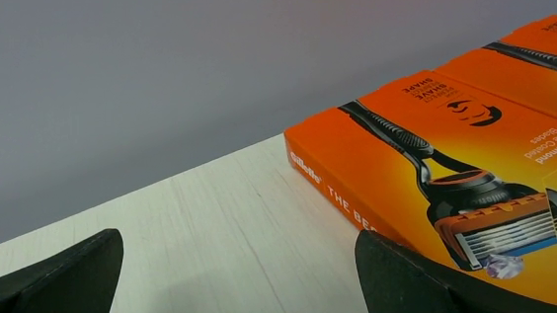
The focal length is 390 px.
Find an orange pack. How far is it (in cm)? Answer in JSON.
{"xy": [433, 162], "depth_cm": 16.2}
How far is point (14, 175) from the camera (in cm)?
25.3
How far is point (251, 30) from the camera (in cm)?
24.9
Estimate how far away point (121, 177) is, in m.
0.281
